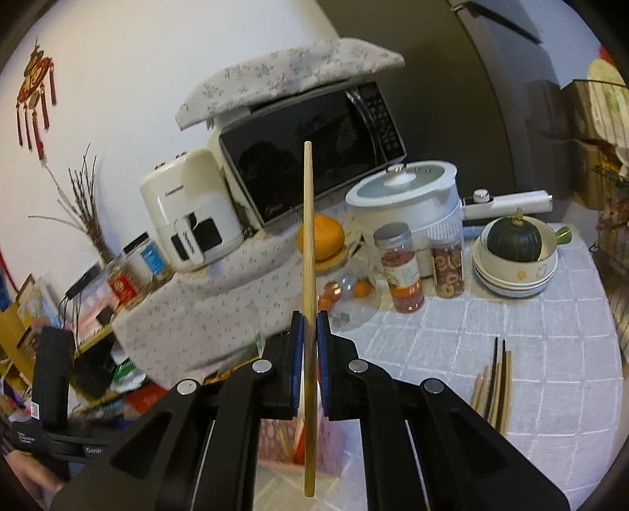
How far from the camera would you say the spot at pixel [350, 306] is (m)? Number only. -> 0.464
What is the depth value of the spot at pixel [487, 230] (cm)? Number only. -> 33.0
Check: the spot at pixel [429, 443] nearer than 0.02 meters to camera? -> no
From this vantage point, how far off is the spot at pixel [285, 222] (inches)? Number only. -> 24.1
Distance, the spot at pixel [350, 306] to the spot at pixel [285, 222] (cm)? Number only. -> 27.8
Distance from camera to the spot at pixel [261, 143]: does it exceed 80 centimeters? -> no
